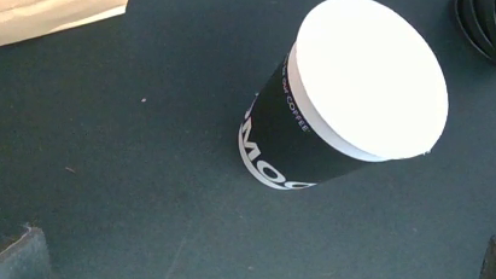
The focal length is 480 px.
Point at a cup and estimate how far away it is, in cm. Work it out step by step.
Position in the image: (355, 97)
Opposite edges: (311, 10), (357, 168)
Size in pixels = sqrt((357 - 311)^2 + (168 - 10)^2) = 165 px
Physical size: about 8.0 cm
Depth = focal length * physical size / size in pixels = 480 * 8.0 / 165 = 23.3 cm
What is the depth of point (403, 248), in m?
0.329
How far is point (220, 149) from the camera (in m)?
0.300
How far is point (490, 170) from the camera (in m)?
0.400
